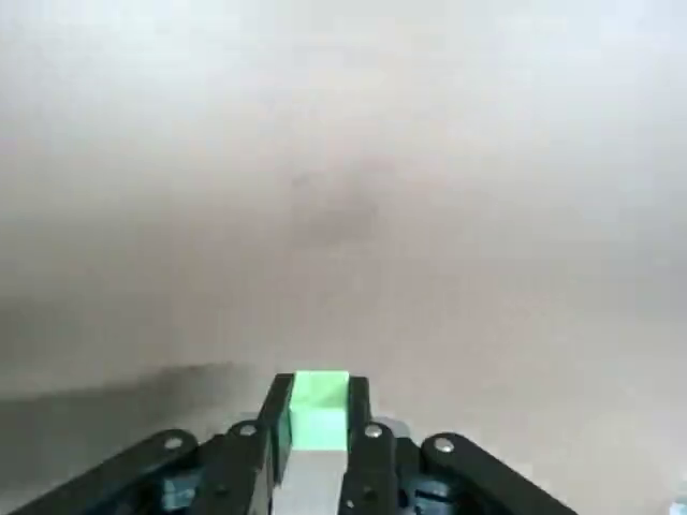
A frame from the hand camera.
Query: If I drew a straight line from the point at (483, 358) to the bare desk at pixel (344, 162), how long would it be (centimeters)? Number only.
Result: 13.9
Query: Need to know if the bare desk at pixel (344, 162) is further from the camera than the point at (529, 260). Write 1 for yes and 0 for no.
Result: 0
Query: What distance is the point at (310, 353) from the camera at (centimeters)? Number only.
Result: 21.8
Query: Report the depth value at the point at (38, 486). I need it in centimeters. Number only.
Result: 20.8
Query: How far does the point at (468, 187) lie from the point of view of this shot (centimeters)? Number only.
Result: 21.2
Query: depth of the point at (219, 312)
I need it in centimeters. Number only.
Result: 20.3
